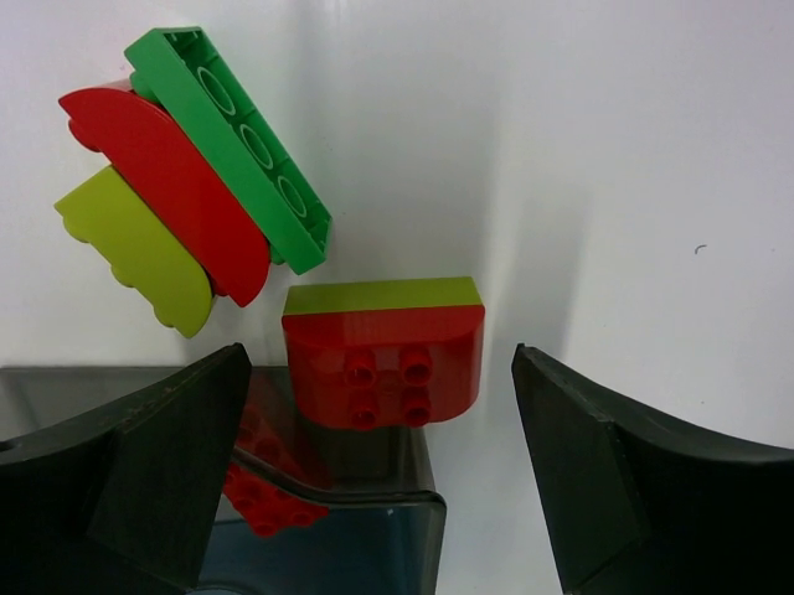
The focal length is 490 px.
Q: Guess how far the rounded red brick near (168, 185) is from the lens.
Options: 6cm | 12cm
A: 12cm
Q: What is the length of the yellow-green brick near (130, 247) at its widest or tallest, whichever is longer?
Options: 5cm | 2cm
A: 5cm
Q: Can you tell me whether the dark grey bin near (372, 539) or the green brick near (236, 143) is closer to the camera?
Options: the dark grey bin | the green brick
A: the green brick
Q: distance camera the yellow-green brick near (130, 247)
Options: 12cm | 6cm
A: 12cm
